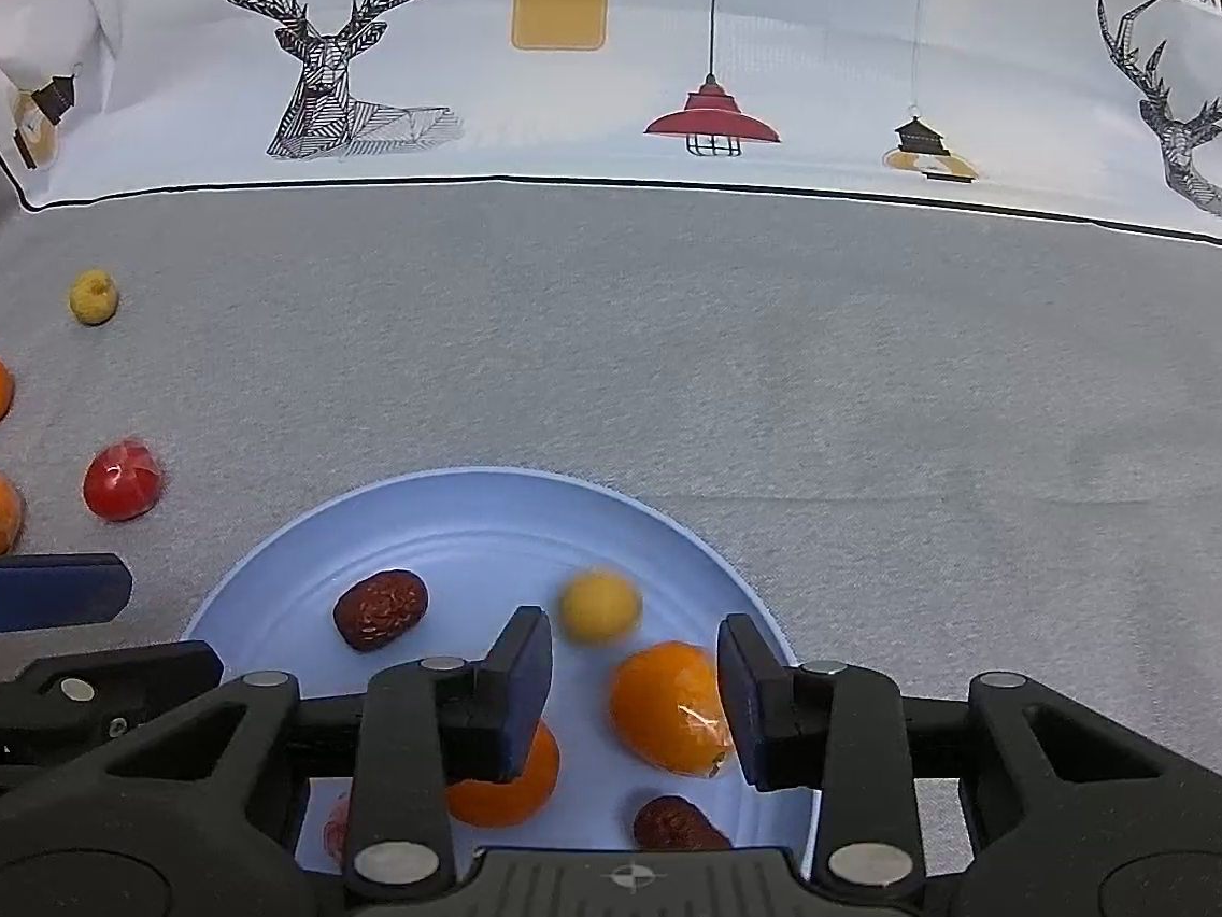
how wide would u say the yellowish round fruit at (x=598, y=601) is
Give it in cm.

3 centimeters

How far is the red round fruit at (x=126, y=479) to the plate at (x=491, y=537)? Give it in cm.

15 centimeters

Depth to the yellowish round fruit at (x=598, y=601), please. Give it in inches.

10 inches

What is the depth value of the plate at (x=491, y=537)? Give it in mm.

278 millimeters

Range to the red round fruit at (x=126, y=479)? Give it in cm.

27 centimeters

